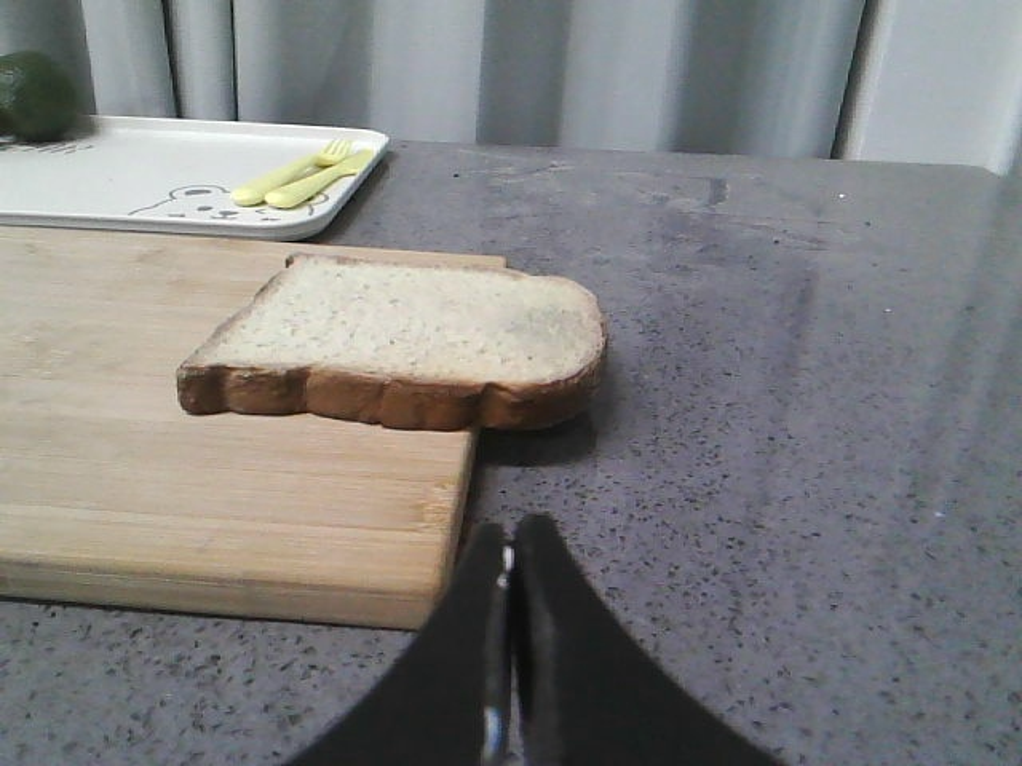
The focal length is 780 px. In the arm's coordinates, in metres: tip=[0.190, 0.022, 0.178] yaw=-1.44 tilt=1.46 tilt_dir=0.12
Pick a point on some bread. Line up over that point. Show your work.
Bread: pixel (400, 339)
Going straight down, the gripper lands: below the image
Offset right in the image ≈ -0.041 m
Offset up in the image ≈ 0.168 m
Image right, in the arm's axes = (cos(yaw), sin(yaw)) = (cos(-1.44), sin(-1.44)) = (0.130, -0.991)
Image up, in the arm's axes = (-sin(yaw), cos(yaw)) = (0.991, 0.130)
Move = offset right × image right + offset up × image up = -0.041 × (0.130, -0.991) + 0.168 × (0.991, 0.130) = (0.161, 0.062) m
Goal = tip + move = (0.190, 0.022) + (0.161, 0.062) = (0.351, 0.084) m
Length of the move = √(0.161² + 0.062²) = 0.173 m
Lined up before moving (within 0.02 m)? 0.173 ≥ 0.02, so no
